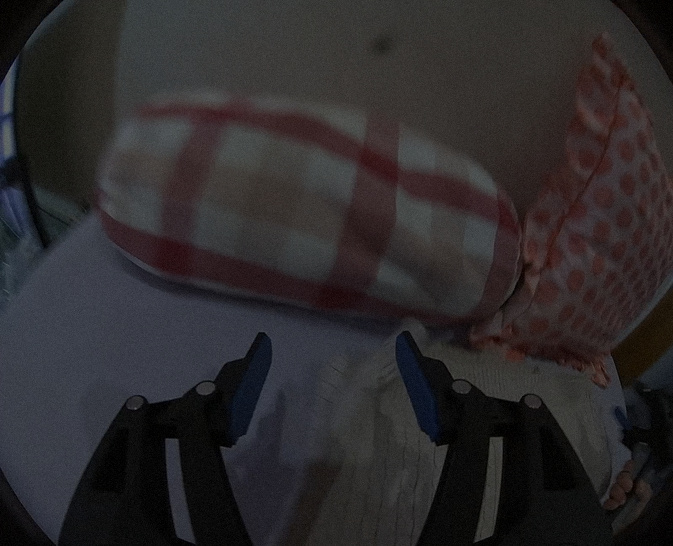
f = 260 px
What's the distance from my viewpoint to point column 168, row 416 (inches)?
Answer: Depth: 2.4 in.
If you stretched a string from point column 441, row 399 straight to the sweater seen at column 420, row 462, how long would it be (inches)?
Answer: About 5.8 in apart.
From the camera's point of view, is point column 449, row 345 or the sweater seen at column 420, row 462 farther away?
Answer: Point column 449, row 345, it's more distant.
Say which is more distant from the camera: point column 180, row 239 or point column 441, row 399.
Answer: Farther: point column 180, row 239
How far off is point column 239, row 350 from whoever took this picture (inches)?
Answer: Around 7.5 in.
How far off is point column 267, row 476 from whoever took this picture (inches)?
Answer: Looks like 5.2 in.
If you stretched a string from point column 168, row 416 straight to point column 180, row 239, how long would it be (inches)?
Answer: Approximately 5.7 in.
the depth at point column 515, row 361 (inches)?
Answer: Around 10.2 in.
